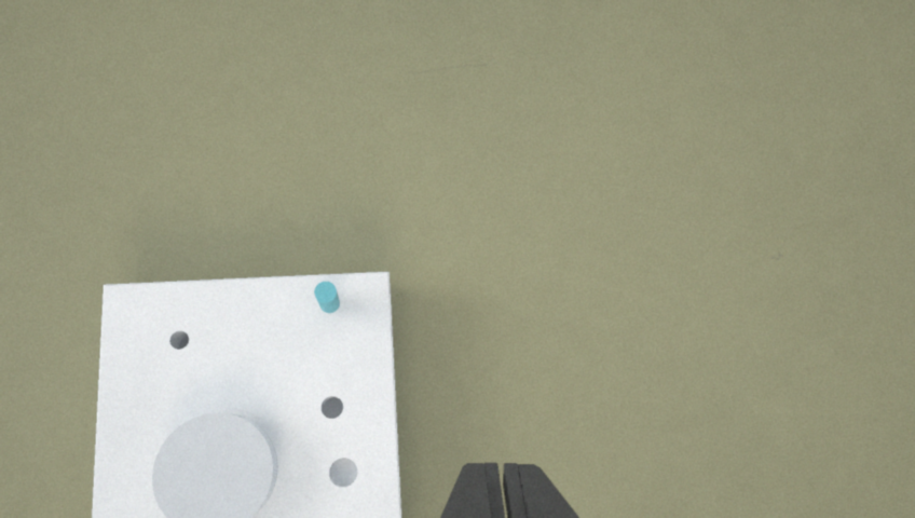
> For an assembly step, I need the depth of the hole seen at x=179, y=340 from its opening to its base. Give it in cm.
1cm.
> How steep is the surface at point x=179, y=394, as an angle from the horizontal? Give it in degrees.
0 deg.
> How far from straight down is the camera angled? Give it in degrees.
15 deg.
